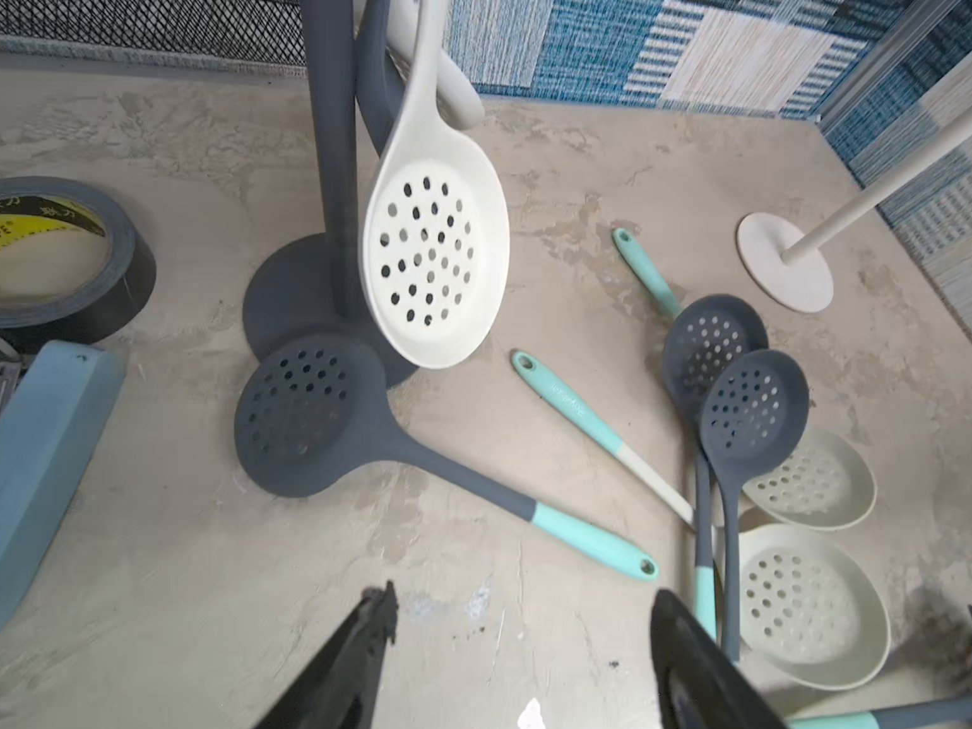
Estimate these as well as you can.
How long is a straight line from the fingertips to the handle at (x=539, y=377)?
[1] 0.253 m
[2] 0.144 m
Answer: [1] 0.253 m
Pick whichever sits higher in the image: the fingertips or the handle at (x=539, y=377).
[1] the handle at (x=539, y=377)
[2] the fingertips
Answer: [1] the handle at (x=539, y=377)
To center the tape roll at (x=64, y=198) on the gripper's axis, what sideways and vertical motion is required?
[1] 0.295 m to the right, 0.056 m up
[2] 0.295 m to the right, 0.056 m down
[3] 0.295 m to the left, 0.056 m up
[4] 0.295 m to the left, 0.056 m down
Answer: [3] 0.295 m to the left, 0.056 m up
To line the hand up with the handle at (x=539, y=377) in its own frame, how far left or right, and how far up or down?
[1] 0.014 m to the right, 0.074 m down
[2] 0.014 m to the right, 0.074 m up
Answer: [1] 0.014 m to the right, 0.074 m down
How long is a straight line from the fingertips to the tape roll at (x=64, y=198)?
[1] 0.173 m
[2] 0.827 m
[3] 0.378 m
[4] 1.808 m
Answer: [3] 0.378 m
